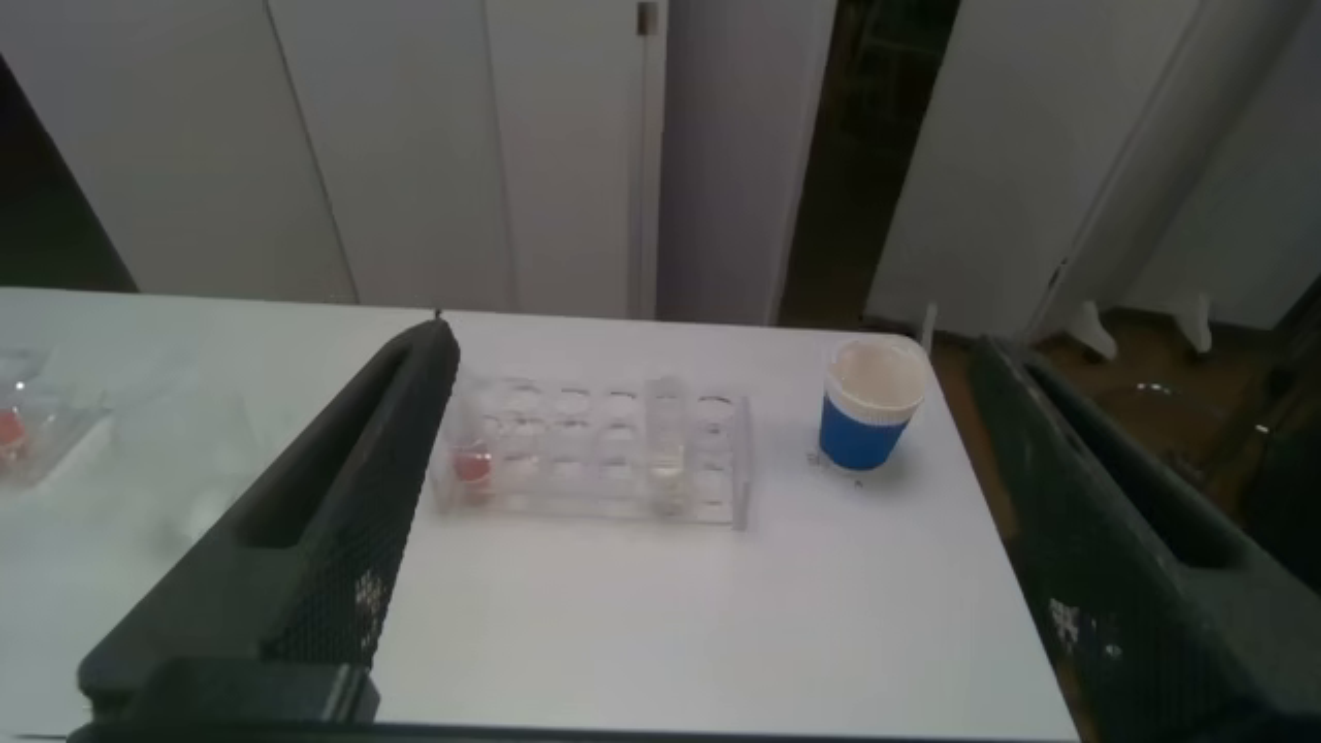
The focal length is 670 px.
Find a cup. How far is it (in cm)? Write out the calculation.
Position in the image: (878, 364)
Opposite edges: (866, 469), (882, 334)
Size in pixels = √((882 - 866)² + (469 - 334)²) = 136 px
Physical size ≈ 10.9 cm
Distance from the camera = focal length × physical size / size in pixels = 670 × 10.9 / 136 = 53.7 cm
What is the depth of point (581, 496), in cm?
52.3
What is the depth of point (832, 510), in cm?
52.5
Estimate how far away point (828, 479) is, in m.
0.547
